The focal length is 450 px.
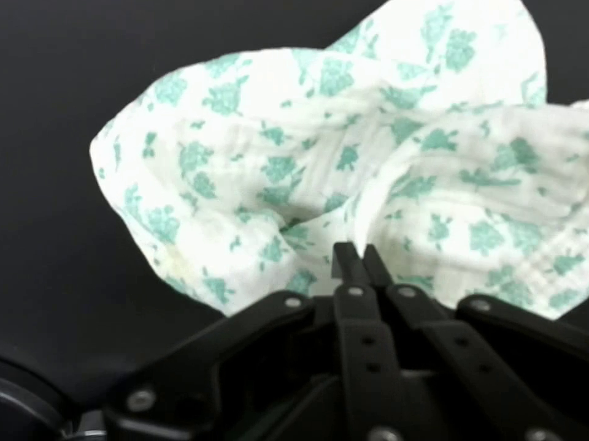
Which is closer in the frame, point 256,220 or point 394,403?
point 394,403

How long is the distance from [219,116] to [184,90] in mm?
15

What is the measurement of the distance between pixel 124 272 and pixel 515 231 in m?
0.183

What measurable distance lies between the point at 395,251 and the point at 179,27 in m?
0.122

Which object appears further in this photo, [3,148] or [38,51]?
[3,148]

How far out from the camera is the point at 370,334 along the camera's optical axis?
100 millimetres

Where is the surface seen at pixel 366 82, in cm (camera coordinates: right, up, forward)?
(2.6, 4.9, 16.2)

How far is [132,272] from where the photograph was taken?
231 millimetres

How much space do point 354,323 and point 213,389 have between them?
3.5 cm

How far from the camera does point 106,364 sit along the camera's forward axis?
0.874ft

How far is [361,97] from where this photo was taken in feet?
0.543

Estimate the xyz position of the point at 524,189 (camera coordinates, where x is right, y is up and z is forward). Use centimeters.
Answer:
(8.7, 1.2, 17.4)

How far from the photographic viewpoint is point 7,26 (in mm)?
171

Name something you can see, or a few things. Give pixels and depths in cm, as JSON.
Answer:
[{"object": "white cloth", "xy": [254, 154], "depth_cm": 17.4}]

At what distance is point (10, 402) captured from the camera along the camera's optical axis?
27.3 cm

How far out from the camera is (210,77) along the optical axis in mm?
161

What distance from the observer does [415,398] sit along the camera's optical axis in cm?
8.9

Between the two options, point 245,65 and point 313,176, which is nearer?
point 245,65
